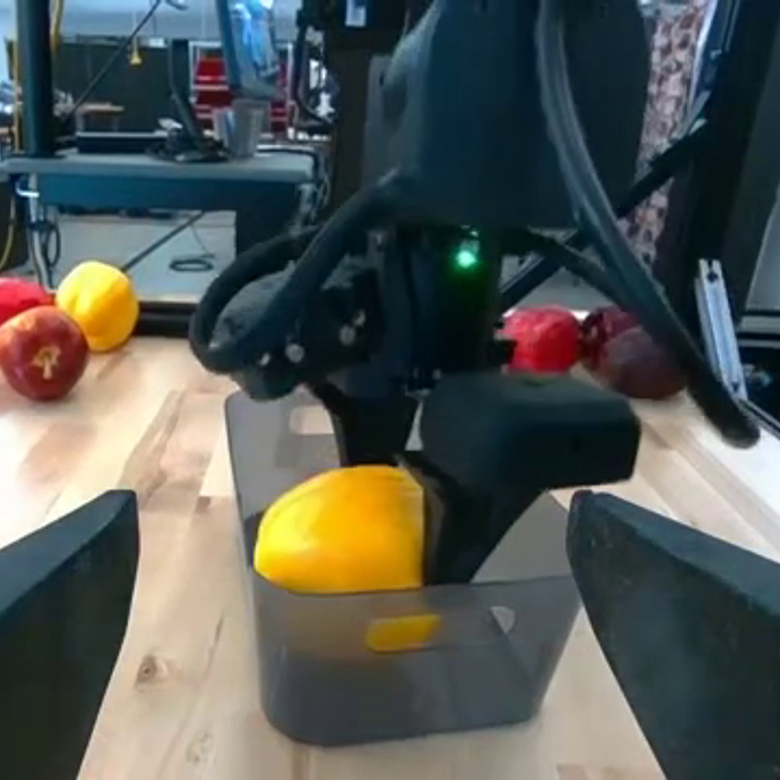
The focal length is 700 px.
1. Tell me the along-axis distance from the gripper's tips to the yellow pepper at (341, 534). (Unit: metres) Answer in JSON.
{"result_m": 0.139}
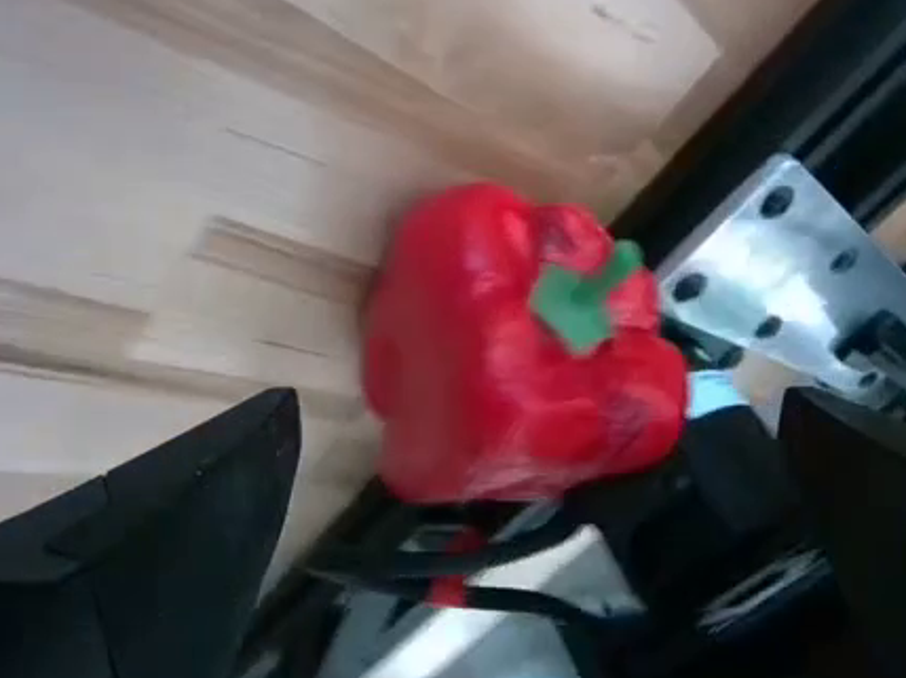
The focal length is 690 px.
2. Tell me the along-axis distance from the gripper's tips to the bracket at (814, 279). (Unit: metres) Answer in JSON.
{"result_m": 0.110}
